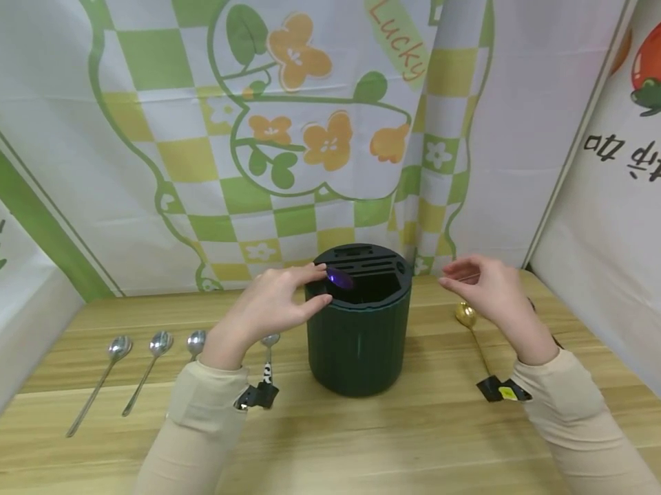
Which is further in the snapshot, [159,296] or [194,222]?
[159,296]

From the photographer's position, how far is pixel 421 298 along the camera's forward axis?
71.4 centimetres

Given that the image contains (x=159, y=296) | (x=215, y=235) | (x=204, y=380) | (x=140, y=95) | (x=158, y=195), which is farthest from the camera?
(x=159, y=296)

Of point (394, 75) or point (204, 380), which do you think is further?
point (394, 75)

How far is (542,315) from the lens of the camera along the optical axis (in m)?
0.67

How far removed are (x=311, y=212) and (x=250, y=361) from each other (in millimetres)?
305

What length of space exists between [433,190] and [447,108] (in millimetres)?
161

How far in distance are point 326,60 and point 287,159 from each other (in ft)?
0.51

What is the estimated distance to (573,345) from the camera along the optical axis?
598 millimetres

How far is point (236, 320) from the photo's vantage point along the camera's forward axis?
1.148ft

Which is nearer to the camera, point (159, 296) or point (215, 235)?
point (215, 235)

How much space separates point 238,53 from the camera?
16.80 inches

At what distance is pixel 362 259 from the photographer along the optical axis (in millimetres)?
492

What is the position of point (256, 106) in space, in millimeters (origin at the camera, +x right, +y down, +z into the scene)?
(-103, -218, 467)

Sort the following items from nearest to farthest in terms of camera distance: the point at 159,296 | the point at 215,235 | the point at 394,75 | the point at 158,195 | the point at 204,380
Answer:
the point at 204,380 < the point at 394,75 < the point at 158,195 < the point at 215,235 < the point at 159,296

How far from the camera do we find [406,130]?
0.53m

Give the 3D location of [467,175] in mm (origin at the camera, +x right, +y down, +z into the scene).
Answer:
(256, -150, 636)

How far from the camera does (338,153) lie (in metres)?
0.53

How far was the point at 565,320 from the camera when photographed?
654 mm

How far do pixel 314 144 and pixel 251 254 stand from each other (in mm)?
258

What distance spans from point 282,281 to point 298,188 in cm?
22.8

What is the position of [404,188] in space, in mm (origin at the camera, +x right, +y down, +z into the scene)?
(148, -132, 679)

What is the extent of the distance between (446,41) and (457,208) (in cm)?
31.3
